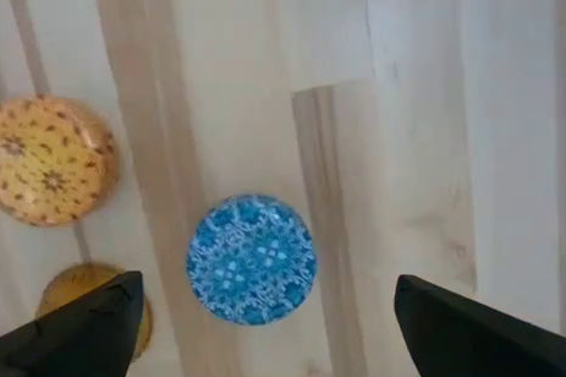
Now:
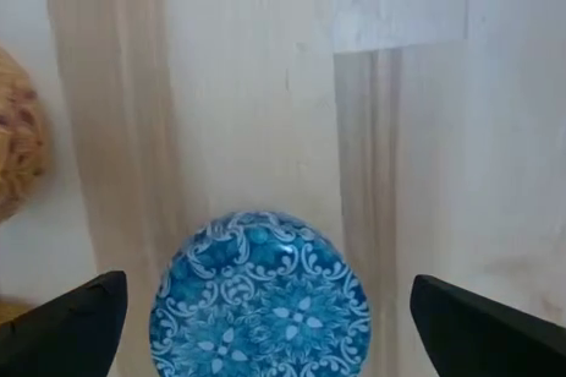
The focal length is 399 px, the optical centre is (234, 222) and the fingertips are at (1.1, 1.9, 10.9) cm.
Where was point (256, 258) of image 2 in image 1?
[243, 218]
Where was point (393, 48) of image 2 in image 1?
[328, 86]
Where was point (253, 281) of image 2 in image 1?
[243, 232]
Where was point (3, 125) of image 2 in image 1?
[101, 154]
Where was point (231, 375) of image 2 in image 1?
[235, 289]
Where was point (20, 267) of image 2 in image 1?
[104, 239]
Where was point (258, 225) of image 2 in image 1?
[244, 200]
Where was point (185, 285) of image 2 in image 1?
[205, 236]
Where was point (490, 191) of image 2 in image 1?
[403, 170]
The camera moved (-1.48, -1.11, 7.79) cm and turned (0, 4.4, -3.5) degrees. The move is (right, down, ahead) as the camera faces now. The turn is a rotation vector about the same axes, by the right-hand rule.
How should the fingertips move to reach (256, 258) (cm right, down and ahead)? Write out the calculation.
In image 1: (243, 218)
Lens distortion: small
Without the rotation = (243, 218) rotated by (0, -4.4, 3.5) degrees = (213, 218)
Shift in x = 213 - 256 = -43 px
Pixels from centre = 213 - 234 = -21 px
Depth = (focal length · move right - pixels from centre · move ahead) / shift = (399 · (-1.48) - (-21) · 7.79) / (-43) = (-590.52 - (-163.59)) / (-43) = -426.93 / (-43) = 9.9 cm
Right of the camera = (x - centre x) · depth / focal length = (256 - 234) · 9.9 / 399 = 0.5 cm
Down from the camera = (y - centre y) · depth / focal length = (258 - 222) · 9.9 / 399 = 0.9 cm
From the fingertips = (right, down, depth) - fingertips = (0.5, 0.9, 9.9) - (1.1, 1.9, 10.9) = (-0.6, -1.0, -1.0) cm
If I closed now, would that point be between the fingertips? maybe
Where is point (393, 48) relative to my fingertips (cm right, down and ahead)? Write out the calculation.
In image 1: (328, 86)
Lens distortion: small
Without the rotation = (328, 86) rotated by (0, -4.4, 3.5) degrees = (304, 93)
Shift in x = 304 - 393 = -89 px
Pixels from centre = 304 - 234 = 70 px
Depth = (focal length · move right - pixels from centre · move ahead) / shift = (399 · (-1.48) - 70 · 7.79) / (-89) = (-590.52 - 545.3) / (-89) = -1135.82 / (-89) = 12.8 cm
Right of the camera = (x - centre x) · depth / focal length = (393 - 234) · 12.8 / 399 = 5.1 cm
Down from the camera = (y - centre y) · depth / focal length = (48 - 222) · 12.8 / 399 = -5.6 cm
From the fingertips = (right, down, depth) - fingertips = (5.1, -5.6, 12.8) - (1.1, 1.9, 10.9) = (4.0, -7.5, 1.9) cm
If I closed now, would that point be between the fingertips? no
